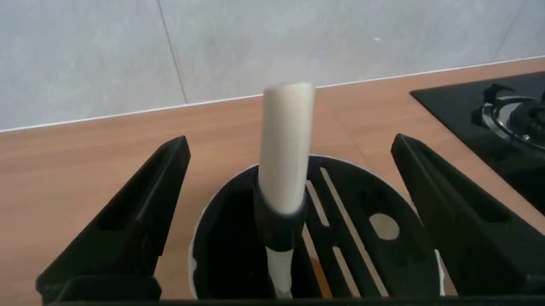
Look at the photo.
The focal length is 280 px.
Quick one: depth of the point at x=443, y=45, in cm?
Approx. 71.1 cm.
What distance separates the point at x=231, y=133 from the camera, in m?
Approx. 0.558 m.
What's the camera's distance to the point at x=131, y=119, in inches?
Approx. 23.1 in.
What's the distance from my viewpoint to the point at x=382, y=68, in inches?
Approx. 28.2 in.
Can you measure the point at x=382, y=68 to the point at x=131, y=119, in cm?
Approx. 61.7 cm.
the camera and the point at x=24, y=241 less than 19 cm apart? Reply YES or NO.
NO.
